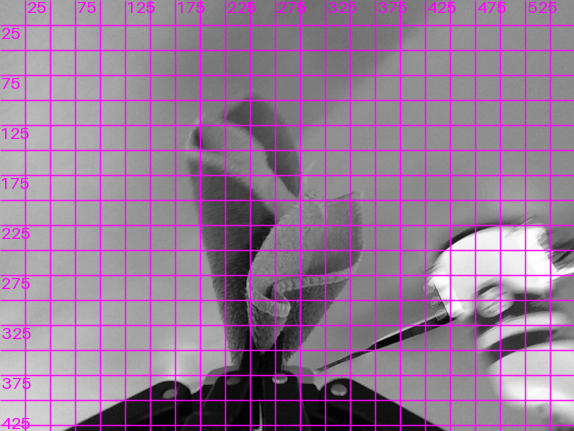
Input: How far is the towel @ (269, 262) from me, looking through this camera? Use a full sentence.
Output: Measured from the camera, the towel @ (269, 262) is 140 mm away.
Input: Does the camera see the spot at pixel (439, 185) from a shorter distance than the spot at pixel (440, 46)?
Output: nope
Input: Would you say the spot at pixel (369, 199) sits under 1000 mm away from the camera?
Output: yep
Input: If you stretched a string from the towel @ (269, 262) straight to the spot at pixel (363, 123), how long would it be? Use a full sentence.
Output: The towel @ (269, 262) and the spot at pixel (363, 123) are 310 mm apart.
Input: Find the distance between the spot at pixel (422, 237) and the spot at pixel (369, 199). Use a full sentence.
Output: Taking depth into account, the spot at pixel (422, 237) and the spot at pixel (369, 199) are 136 mm apart.
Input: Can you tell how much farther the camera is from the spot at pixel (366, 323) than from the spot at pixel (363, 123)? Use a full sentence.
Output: Along the optical axis, the spot at pixel (366, 323) is offset behind the spot at pixel (363, 123) by 389 mm.
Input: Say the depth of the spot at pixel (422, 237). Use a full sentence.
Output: Looking through the camera, the spot at pixel (422, 237) is about 568 mm away.
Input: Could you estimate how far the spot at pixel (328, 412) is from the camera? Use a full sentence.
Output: The spot at pixel (328, 412) has a depth from the camera of 105 mm.
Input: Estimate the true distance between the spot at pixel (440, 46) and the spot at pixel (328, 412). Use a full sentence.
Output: Measured in 3D, the distance from the spot at pixel (440, 46) to the spot at pixel (328, 412) is 358 mm.
